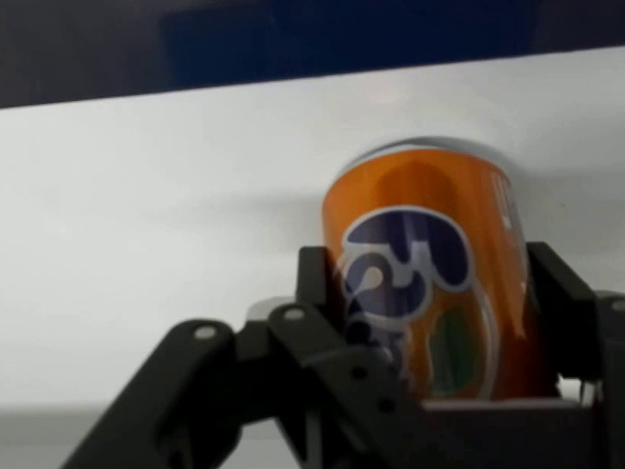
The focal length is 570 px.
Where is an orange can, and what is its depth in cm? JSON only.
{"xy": [419, 182], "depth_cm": 14.9}
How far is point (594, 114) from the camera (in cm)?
15.4
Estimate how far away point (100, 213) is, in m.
0.193
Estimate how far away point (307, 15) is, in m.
0.162
